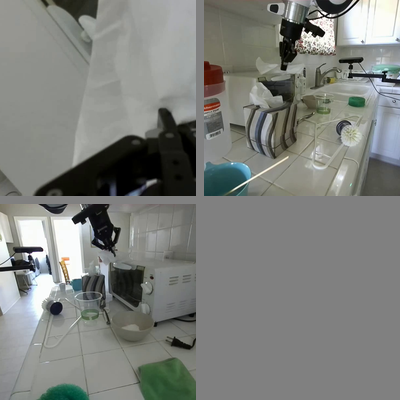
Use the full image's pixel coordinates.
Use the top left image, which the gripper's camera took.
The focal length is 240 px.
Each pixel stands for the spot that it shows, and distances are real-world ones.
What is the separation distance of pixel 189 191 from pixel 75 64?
159mm

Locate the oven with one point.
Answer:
[13,64]

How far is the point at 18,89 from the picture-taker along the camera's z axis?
26.5 cm

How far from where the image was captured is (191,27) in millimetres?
143

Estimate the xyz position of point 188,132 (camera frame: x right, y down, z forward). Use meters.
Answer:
(0.049, 0.019, 0.128)

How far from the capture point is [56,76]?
234 mm

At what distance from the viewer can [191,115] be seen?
149 millimetres

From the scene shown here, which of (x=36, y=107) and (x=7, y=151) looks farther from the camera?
(x=7, y=151)

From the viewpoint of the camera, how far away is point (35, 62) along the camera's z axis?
0.780 ft

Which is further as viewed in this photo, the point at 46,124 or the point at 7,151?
the point at 7,151

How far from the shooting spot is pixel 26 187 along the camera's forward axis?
1.115 ft

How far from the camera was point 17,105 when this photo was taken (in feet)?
0.91

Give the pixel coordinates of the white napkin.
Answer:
(165, 51)

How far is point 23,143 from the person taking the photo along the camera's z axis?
0.30 metres

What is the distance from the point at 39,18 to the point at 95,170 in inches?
6.12

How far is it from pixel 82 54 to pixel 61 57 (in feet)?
0.08

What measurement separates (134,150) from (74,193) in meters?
0.04

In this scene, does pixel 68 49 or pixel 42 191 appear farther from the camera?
pixel 68 49

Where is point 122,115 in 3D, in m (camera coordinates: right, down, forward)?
(0.018, 0.013, 0.177)
